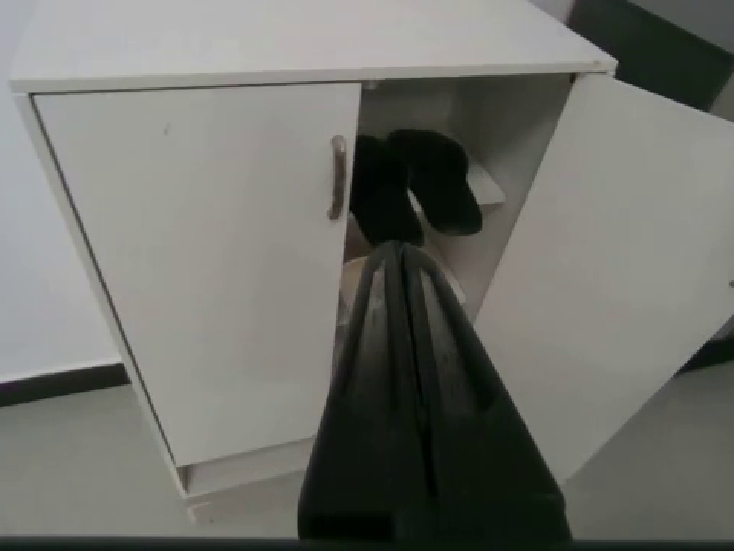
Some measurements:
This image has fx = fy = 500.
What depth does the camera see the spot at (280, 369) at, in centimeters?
I'd say 75.1 cm.

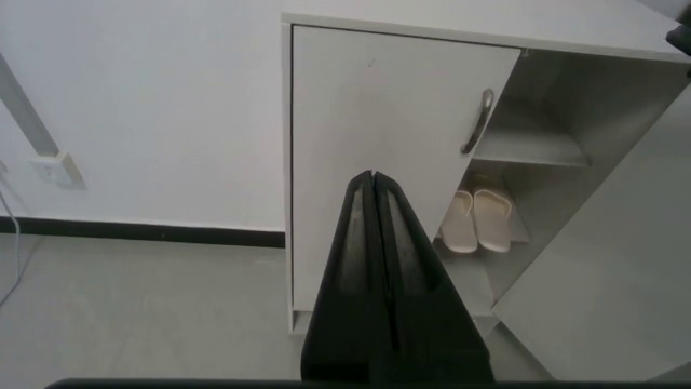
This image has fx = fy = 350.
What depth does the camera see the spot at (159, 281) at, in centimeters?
I'd say 107.9 cm.

